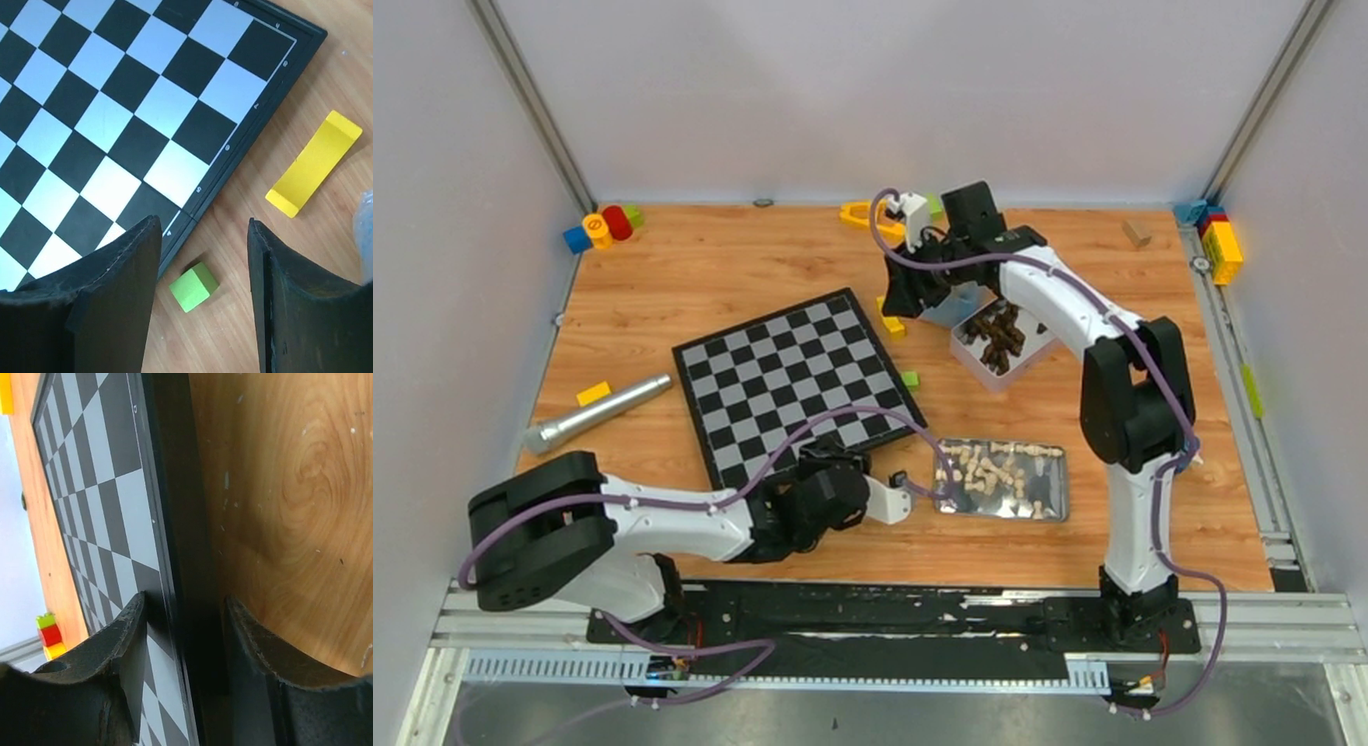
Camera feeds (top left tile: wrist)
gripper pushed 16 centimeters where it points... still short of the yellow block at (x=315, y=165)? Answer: no
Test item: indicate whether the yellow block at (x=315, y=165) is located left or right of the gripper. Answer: right
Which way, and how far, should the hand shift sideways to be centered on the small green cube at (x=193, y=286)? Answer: 1.1 centimeters left
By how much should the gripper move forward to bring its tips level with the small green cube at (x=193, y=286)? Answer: 2.0 centimeters
